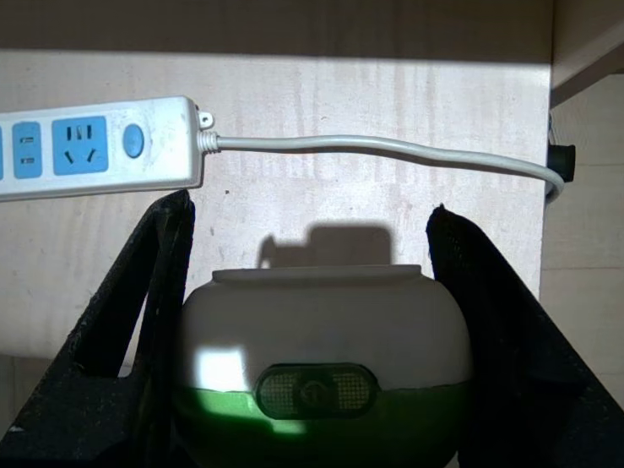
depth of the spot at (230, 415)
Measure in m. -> ~0.076 m
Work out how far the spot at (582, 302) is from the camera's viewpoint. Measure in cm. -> ~112.0 cm
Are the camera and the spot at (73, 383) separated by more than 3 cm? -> yep
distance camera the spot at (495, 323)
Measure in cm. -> ~8.7 cm
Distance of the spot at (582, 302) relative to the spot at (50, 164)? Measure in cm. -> ~107.2 cm
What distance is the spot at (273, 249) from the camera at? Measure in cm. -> ~35.3 cm
